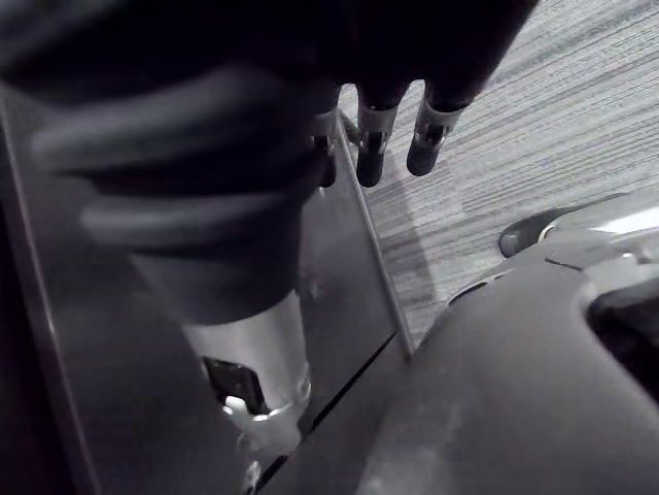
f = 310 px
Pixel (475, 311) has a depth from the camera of 0.09 meters.
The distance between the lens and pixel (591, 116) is 0.47 meters.
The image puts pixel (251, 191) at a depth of 0.05 meters.
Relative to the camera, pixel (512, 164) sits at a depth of 0.52 meters.
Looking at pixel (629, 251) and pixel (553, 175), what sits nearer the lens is pixel (629, 251).
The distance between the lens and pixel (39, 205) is 0.12 meters.
